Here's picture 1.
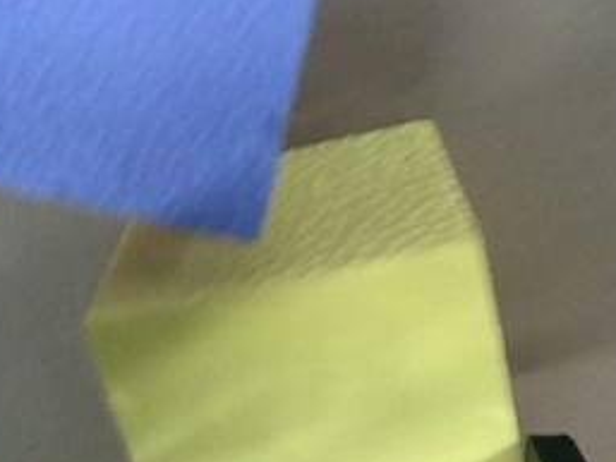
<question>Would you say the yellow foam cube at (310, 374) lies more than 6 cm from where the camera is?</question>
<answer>yes</answer>
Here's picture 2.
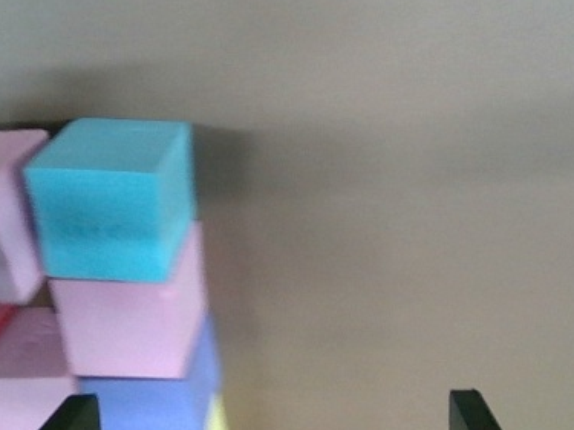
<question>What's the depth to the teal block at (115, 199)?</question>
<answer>around 26.6 cm</answer>
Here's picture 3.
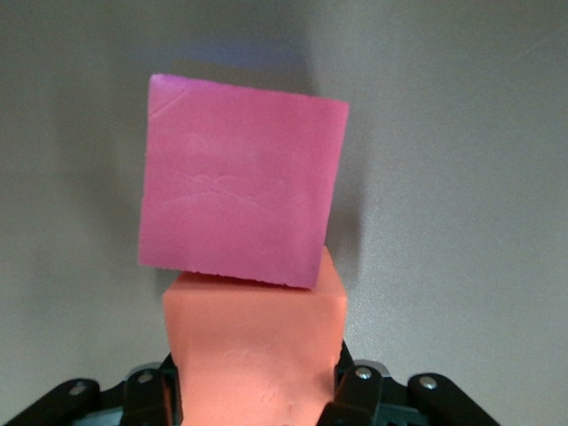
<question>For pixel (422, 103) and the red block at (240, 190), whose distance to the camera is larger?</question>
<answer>pixel (422, 103)</answer>
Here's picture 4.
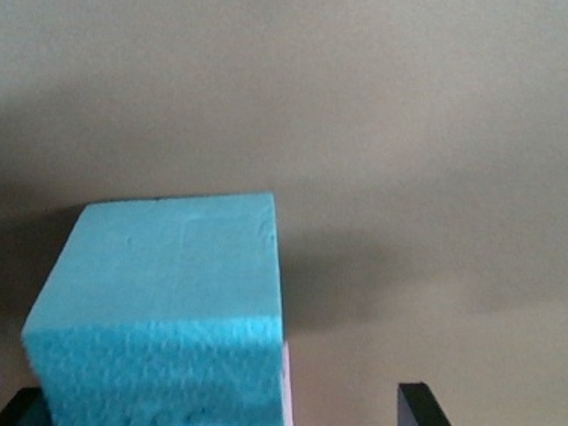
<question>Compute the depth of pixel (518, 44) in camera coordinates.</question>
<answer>around 16.0 cm</answer>
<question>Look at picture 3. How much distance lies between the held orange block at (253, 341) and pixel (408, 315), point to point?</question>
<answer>around 10.0 cm</answer>
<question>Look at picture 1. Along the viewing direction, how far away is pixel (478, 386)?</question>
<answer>around 14.1 cm</answer>
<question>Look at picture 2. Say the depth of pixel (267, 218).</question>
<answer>around 33.5 cm</answer>
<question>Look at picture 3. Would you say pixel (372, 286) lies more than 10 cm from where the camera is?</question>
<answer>yes</answer>
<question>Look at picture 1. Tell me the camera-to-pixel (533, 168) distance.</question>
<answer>around 19.1 cm</answer>
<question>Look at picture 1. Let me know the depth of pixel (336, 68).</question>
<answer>around 18.3 cm</answer>
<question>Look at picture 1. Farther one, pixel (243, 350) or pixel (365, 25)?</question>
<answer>pixel (365, 25)</answer>
